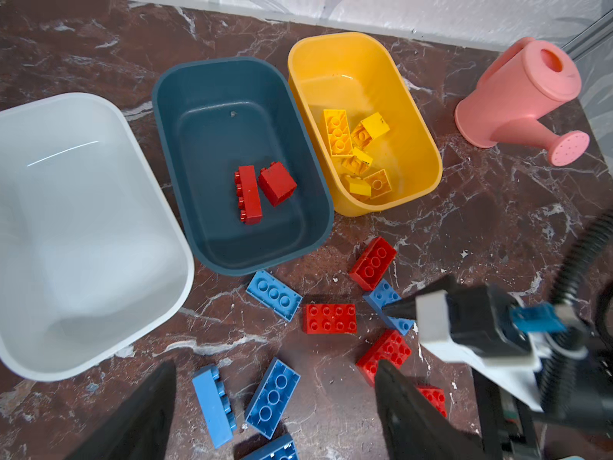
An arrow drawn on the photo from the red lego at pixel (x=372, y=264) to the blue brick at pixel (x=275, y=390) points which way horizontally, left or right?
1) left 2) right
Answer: 1) left
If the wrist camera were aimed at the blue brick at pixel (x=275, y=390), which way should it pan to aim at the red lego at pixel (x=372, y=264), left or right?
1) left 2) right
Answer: 2) right
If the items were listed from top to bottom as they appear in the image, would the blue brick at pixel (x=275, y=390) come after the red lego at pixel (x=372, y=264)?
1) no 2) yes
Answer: 2) yes
